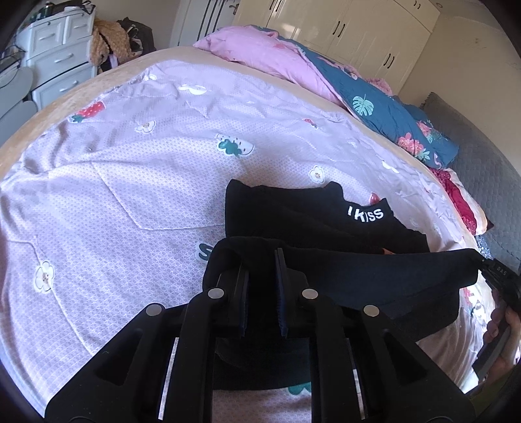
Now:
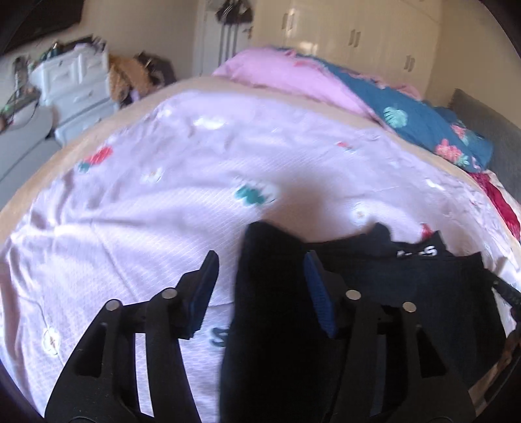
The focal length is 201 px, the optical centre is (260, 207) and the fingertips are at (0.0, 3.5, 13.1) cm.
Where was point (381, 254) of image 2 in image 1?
[333, 207]
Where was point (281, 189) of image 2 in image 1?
[254, 146]
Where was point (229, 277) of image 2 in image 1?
[213, 206]
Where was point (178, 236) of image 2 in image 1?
[171, 173]
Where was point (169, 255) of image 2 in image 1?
[163, 187]
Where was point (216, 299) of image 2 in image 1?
[202, 222]
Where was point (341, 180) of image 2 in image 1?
[304, 147]
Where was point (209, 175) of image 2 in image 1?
[194, 130]
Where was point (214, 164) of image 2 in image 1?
[199, 123]
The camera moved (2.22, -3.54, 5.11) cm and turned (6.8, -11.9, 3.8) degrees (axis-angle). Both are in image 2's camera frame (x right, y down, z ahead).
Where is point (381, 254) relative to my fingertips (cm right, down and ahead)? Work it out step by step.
Same point in image 1: (333, 207)
Lens distortion: too large to triangulate
Depth: about 19.7 cm
Right of the camera: about 14.0 cm
Down from the camera: about 5.4 cm
Offset = (right, down, depth) - fingertips = (14.0, 5.4, 19.7) - (0.0, 3.5, 13.1) = (14.0, 1.9, 6.6) cm
Would the fingertips close on that exact spot? no
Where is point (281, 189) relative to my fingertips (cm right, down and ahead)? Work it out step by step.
Same point in image 1: (254, 146)
Lens distortion: too large to triangulate
Depth: about 24.6 cm
Right of the camera = (x - centre x) * depth / focal length = (281 - 260) * 24.6 / 201 = 2.6 cm
Down from the camera = (y - centre y) * depth / focal length = (189 - 207) * 24.6 / 201 = -2.2 cm
Offset = (right, down, depth) - fingertips = (2.6, -2.2, 24.6) - (0.0, 3.5, 13.1) = (2.6, -5.7, 11.5) cm
Would the fingertips close on that exact spot? no
